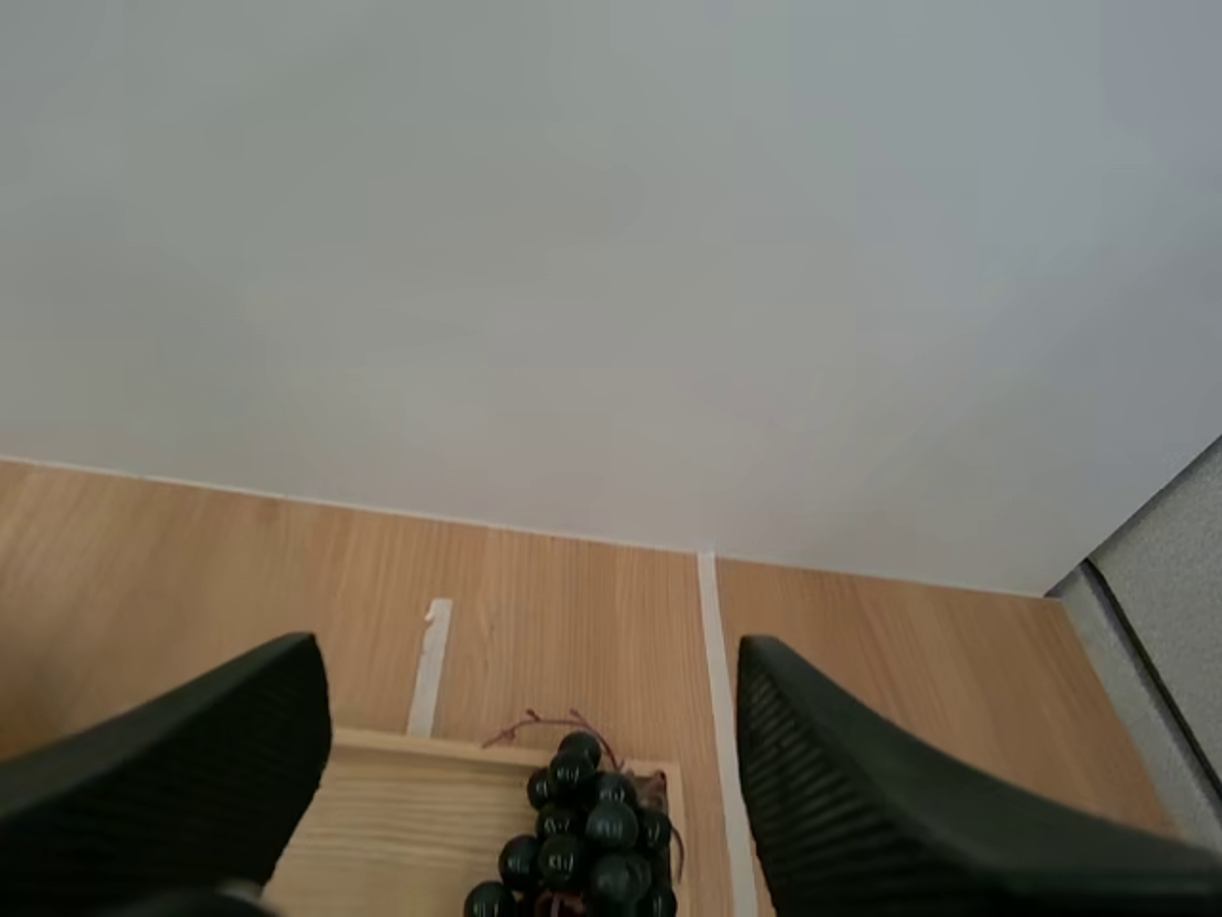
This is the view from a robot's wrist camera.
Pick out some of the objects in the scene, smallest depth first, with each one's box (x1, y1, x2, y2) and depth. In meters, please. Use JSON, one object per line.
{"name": "dark grape bunch", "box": [464, 732, 678, 917], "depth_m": 0.294}
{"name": "wooden tray", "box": [265, 730, 685, 917], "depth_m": 0.334}

